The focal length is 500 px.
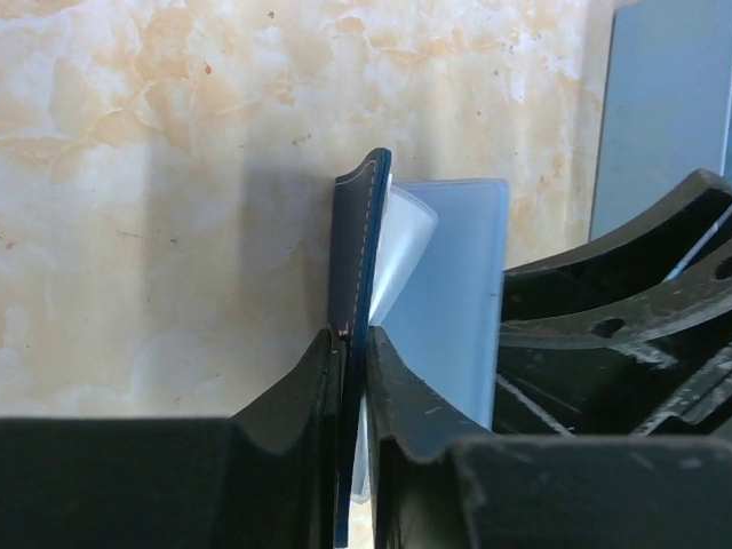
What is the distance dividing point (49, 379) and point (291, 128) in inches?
4.53

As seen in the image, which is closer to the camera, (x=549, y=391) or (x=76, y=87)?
(x=76, y=87)

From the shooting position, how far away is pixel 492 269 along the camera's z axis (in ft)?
0.524

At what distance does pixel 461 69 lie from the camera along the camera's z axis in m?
0.239

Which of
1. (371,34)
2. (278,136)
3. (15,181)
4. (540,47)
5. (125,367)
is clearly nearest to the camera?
(15,181)

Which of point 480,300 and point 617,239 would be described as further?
point 617,239

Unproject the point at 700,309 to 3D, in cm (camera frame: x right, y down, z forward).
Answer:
(8.6, 0.9, 12.8)

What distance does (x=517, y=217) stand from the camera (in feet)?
0.901

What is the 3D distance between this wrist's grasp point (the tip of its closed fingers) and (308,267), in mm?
53

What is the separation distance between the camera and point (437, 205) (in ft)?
0.539

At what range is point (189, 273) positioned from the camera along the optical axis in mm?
164

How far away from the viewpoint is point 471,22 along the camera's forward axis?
0.792 feet

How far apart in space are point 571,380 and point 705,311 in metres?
0.047

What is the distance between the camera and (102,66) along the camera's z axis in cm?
14.3

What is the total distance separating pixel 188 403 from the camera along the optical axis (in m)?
0.167

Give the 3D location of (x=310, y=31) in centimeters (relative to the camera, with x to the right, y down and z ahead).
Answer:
(-2.1, -9.2, 18.6)

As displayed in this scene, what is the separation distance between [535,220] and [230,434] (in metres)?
0.276

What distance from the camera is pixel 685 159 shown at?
0.922 feet

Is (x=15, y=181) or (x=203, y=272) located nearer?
(x=15, y=181)

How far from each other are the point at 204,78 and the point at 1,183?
6.9cm

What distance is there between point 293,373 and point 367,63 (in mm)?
148

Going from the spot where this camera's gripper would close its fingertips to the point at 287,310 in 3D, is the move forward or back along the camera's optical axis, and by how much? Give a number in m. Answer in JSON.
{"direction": "forward", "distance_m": 0.039}

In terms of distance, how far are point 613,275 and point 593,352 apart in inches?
1.72

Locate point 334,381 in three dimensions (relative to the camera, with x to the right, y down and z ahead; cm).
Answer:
(-0.7, 2.4, 10.9)

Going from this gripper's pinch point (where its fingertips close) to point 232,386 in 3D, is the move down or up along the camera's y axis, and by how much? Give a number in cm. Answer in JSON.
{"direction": "down", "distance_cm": 2.1}

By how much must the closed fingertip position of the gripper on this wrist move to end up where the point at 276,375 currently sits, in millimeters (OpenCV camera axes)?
(-30, 19, 39)

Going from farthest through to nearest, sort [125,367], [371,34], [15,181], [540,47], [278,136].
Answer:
1. [540,47]
2. [371,34]
3. [278,136]
4. [125,367]
5. [15,181]
